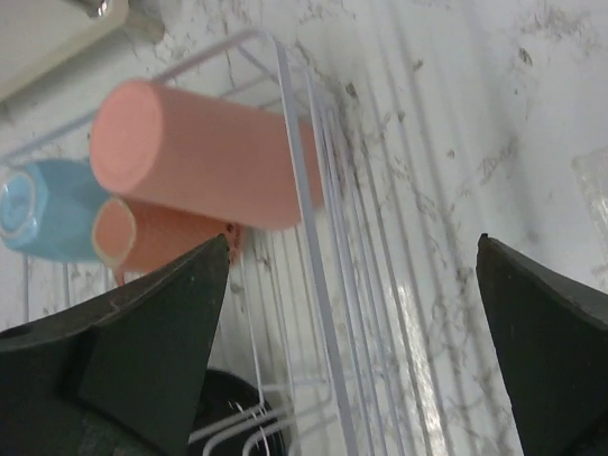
From the wrist camera's view, which side of the tall pink cup located at (168, 147) faces away from the gripper: left or right?
Answer: left
If the tall pink cup located at (168, 147) and the light blue cup located at (51, 197) got mixed up and traded places, where would the light blue cup located at (51, 197) sit relative to the tall pink cup located at (168, 147) afterward, left or right?
Answer: right
